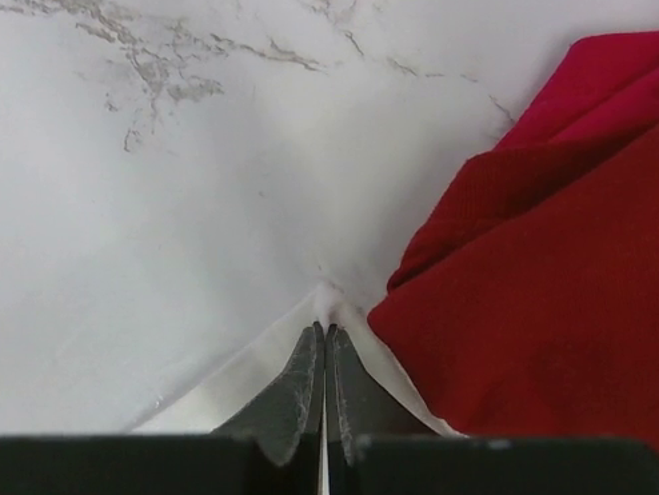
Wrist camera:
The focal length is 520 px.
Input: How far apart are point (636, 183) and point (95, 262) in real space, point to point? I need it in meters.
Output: 0.144
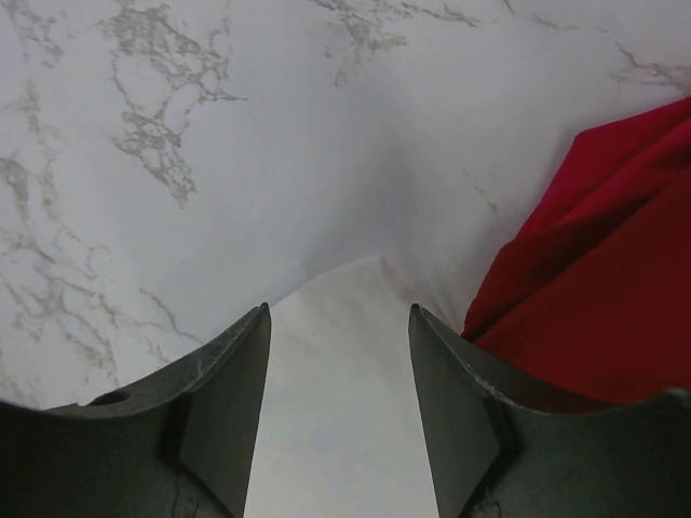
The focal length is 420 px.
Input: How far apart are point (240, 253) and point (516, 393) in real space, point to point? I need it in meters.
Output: 0.142
